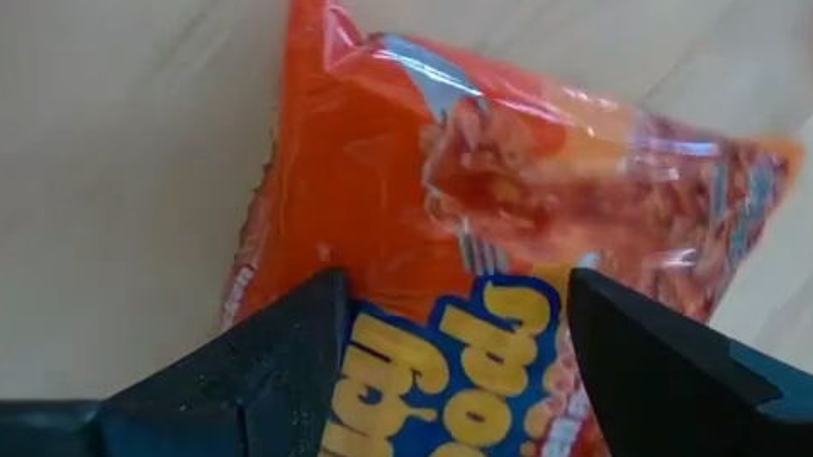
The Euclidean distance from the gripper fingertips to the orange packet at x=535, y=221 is 2.1 centimetres.
